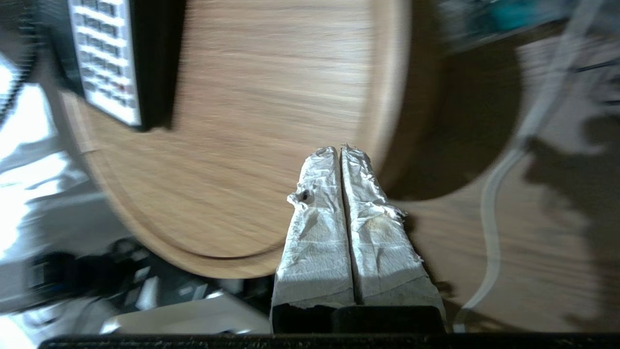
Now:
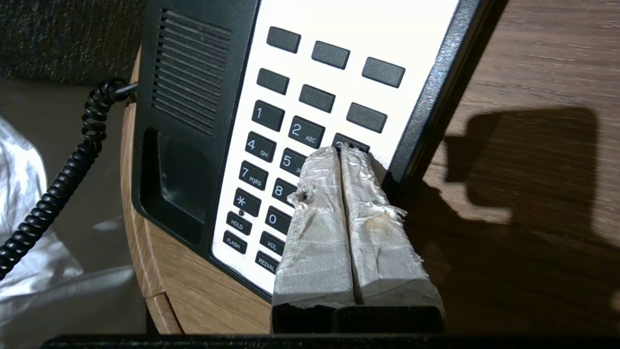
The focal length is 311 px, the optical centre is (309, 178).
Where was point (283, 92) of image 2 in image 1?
out of view
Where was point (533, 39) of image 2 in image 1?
out of view
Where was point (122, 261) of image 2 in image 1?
hidden
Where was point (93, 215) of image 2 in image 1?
hidden
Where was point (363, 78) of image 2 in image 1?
out of view
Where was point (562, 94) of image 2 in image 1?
out of view
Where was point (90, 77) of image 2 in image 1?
hidden
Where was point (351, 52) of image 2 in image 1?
out of view
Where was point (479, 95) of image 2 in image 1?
out of view
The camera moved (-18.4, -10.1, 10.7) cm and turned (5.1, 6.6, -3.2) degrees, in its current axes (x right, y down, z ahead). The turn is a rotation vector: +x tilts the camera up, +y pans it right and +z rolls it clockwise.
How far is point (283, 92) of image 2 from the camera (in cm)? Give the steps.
In image 1: out of view, so can't triangulate
Estimated depth ≈ 12.7 cm
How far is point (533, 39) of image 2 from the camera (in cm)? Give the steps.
In image 1: out of view, so can't triangulate
Estimated depth ≈ 11.0 cm
